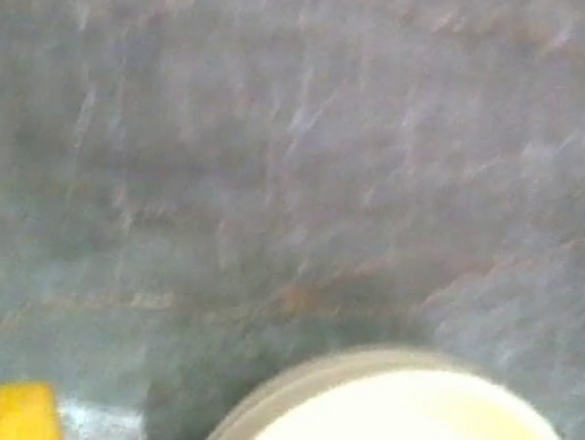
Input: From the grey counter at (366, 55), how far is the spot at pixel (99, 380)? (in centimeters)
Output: 12.7 centimetres
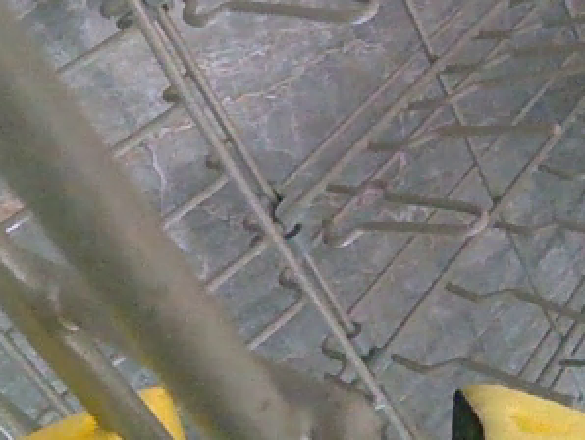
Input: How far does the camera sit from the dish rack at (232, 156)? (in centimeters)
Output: 32.9 centimetres
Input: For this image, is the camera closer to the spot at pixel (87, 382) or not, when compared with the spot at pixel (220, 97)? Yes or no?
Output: yes
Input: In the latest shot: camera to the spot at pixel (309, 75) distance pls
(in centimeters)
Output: 34.9 centimetres
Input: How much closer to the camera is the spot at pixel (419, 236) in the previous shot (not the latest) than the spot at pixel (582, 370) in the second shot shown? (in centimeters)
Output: 25.8 centimetres
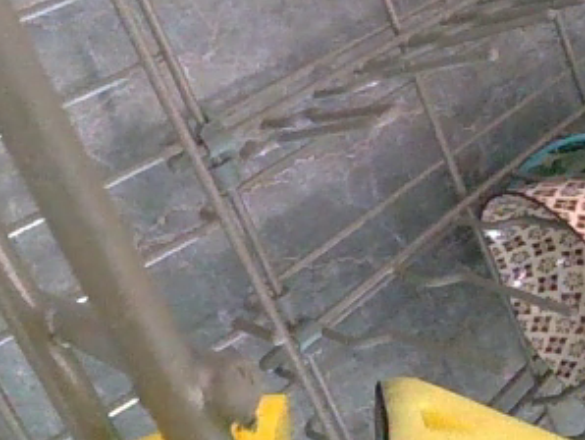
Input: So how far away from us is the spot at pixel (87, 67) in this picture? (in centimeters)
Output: 30.0 centimetres
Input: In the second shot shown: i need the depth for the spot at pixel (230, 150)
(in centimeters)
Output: 32.8 centimetres
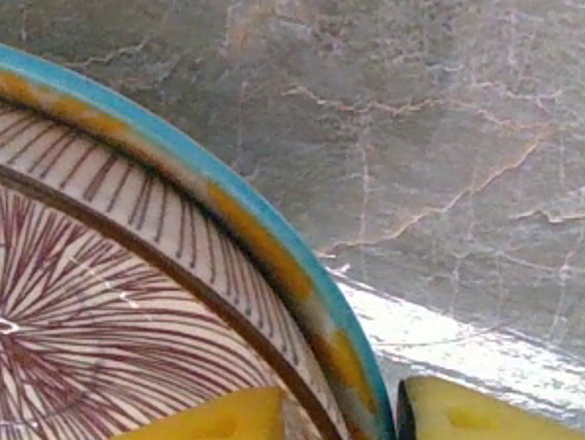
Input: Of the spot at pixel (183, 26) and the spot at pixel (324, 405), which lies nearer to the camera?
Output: the spot at pixel (324, 405)
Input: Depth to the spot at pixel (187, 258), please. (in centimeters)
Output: 7.7 centimetres
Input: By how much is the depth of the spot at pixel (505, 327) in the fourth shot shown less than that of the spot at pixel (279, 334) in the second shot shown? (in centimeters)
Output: 20.3 centimetres
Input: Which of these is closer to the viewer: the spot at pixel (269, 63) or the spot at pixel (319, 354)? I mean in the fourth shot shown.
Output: the spot at pixel (319, 354)
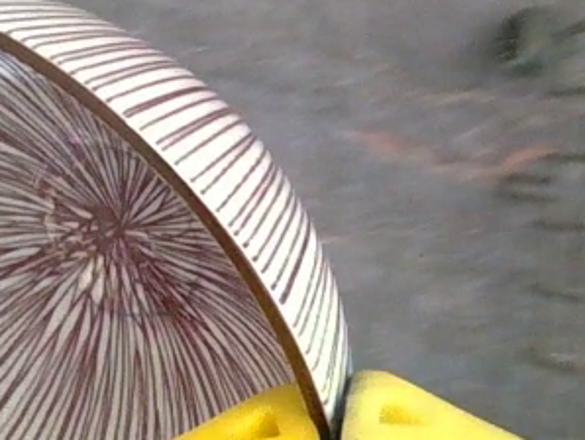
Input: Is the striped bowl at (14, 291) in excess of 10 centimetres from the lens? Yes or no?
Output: yes
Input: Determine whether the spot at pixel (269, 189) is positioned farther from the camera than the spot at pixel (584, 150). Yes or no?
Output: no
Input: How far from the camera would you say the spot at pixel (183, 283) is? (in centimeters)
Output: 13.9 centimetres
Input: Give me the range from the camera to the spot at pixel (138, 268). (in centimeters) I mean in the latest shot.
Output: 14.3 centimetres
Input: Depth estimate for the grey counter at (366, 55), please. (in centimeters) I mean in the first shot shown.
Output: 23.7 centimetres
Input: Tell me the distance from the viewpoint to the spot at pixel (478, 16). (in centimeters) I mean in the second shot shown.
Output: 41.5 centimetres
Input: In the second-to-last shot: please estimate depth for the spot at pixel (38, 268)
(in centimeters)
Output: 12.7 centimetres
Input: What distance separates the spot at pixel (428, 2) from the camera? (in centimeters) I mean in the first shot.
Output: 23.8 centimetres
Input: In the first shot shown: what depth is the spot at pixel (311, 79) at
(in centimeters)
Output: 23.5 centimetres
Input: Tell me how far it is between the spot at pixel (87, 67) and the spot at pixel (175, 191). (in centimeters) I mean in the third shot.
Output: 6.1 centimetres
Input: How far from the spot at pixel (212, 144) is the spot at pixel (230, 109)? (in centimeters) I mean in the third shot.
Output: 1.8 centimetres
